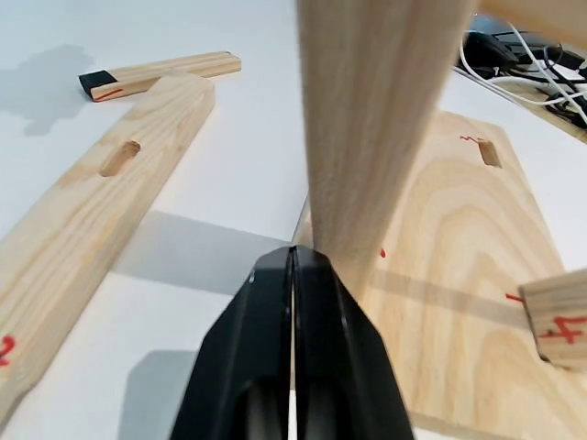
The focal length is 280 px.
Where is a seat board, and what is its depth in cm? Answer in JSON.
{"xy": [459, 210], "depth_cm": 16.8}
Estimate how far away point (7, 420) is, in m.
0.093
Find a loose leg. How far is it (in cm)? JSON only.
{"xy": [82, 210], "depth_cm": 13.2}
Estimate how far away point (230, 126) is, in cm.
21.7
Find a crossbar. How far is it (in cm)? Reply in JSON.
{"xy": [554, 316], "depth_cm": 12.5}
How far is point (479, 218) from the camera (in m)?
0.166
